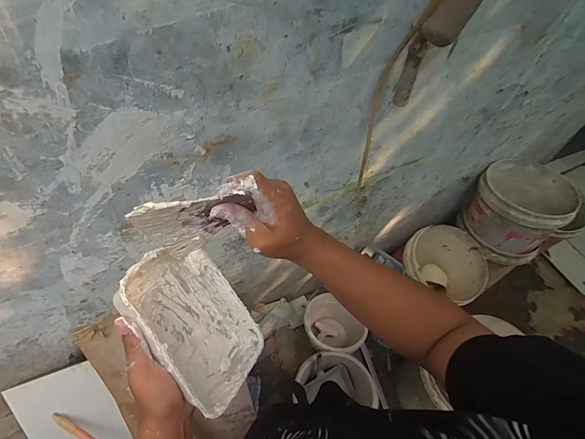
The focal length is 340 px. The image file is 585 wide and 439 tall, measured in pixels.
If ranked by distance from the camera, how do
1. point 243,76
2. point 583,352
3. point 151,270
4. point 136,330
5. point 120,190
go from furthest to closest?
point 583,352, point 120,190, point 243,76, point 151,270, point 136,330

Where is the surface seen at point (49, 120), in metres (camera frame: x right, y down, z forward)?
(-0.330, -0.134, 0.439)

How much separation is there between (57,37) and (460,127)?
103.7 centimetres

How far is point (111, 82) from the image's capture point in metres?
0.44

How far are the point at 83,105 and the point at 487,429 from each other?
57.2cm

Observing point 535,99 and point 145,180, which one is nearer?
point 145,180

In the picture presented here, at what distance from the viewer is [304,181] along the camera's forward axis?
0.87 metres

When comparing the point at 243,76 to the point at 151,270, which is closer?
the point at 151,270

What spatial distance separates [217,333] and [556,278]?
226.1cm

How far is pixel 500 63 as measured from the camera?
88.5 centimetres

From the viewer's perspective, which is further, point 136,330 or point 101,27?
point 101,27

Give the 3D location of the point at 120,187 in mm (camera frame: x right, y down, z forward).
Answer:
(-309, -57, 590)

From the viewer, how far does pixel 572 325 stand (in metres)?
1.86

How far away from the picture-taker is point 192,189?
2.230 ft

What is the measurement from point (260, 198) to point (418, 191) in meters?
1.13

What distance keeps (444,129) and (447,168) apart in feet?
0.98

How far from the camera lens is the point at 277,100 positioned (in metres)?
0.61

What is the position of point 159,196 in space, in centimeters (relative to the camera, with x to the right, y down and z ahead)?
(-26.5, -4.5, 65.7)

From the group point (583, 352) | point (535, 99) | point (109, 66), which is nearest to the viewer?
point (109, 66)

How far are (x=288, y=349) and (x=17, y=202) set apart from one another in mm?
1246

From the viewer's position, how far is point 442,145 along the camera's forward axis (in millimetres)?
1104

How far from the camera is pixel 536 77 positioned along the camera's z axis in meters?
1.05

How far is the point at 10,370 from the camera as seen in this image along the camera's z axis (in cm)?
89.5
